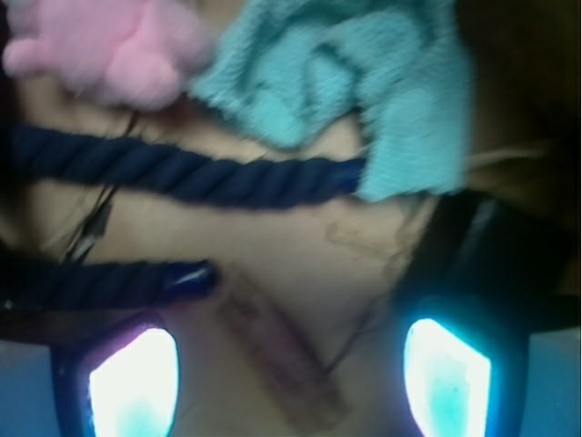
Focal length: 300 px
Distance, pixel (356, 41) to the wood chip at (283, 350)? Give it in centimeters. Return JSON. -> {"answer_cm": 10.7}
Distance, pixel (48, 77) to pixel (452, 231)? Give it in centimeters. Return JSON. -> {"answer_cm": 14.6}
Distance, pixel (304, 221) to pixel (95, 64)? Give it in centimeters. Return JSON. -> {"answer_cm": 7.9}
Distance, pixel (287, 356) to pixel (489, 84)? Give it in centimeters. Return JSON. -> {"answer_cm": 12.0}
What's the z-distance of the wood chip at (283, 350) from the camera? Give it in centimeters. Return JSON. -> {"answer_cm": 11.4}
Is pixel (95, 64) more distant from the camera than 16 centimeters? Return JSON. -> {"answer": false}
